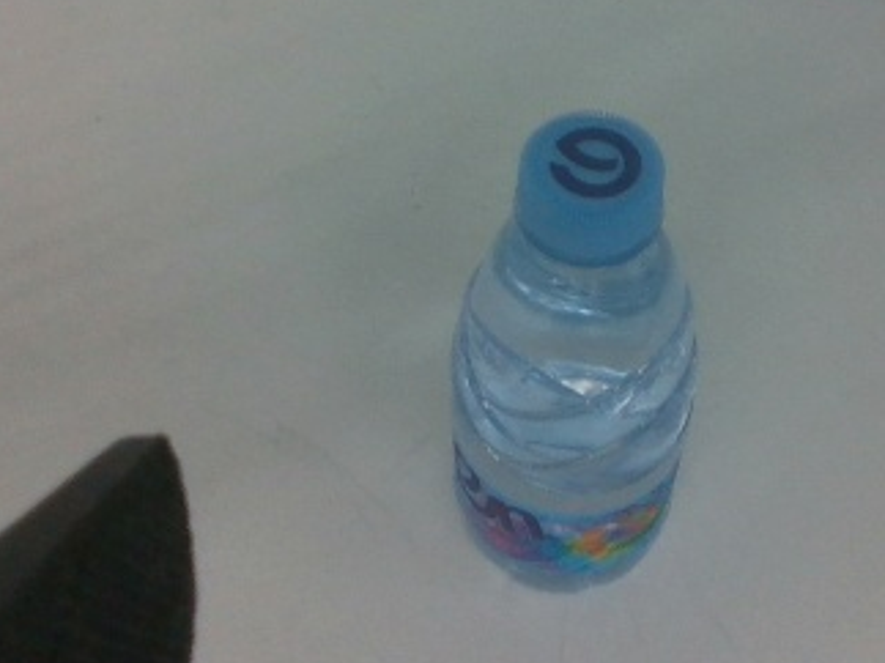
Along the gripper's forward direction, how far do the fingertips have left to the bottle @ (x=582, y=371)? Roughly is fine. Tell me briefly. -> The along-axis distance from the fingertips to the bottle @ (x=582, y=371) works out to 16 centimeters.
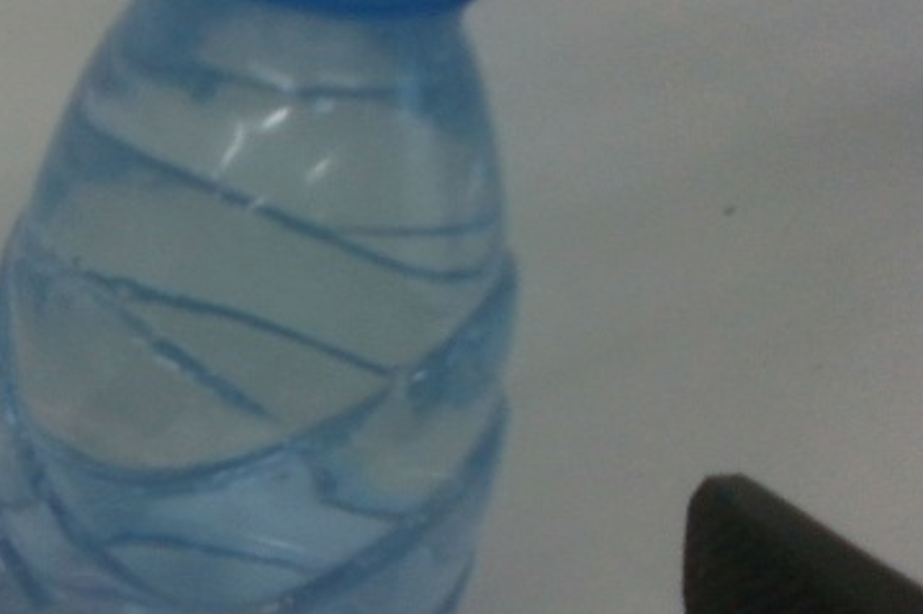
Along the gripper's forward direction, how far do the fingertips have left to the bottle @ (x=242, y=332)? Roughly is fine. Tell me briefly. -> The along-axis distance from the fingertips to the bottle @ (x=242, y=332) works out to 16 centimeters.
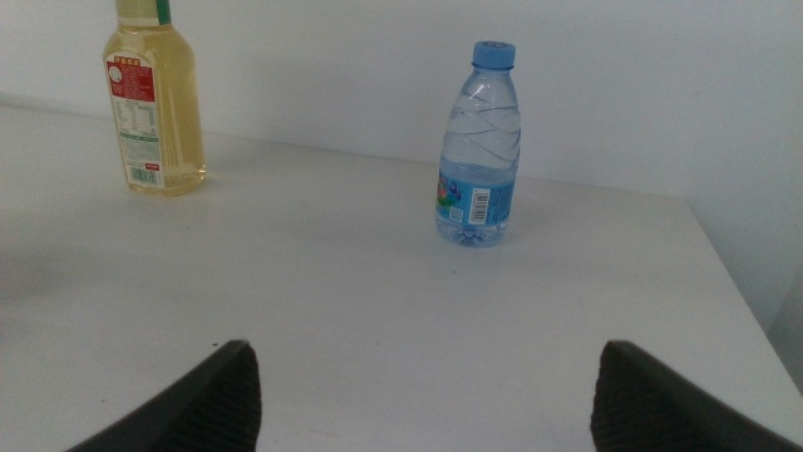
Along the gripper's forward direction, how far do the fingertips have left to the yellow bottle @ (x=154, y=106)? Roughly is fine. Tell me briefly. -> The along-axis distance from the fingertips to the yellow bottle @ (x=154, y=106) works out to 39 centimeters.
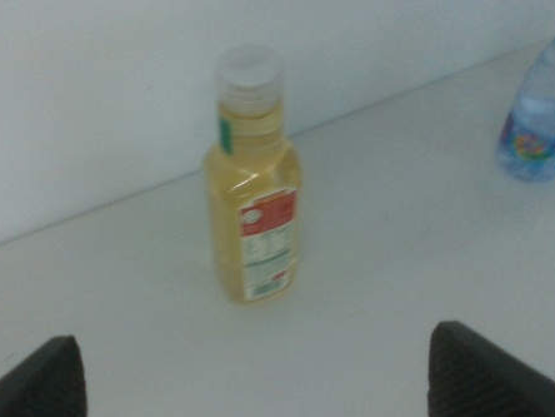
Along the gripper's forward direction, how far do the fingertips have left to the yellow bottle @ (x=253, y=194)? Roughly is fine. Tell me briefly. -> The along-axis distance from the fingertips to the yellow bottle @ (x=253, y=194) works out to 25 centimeters.
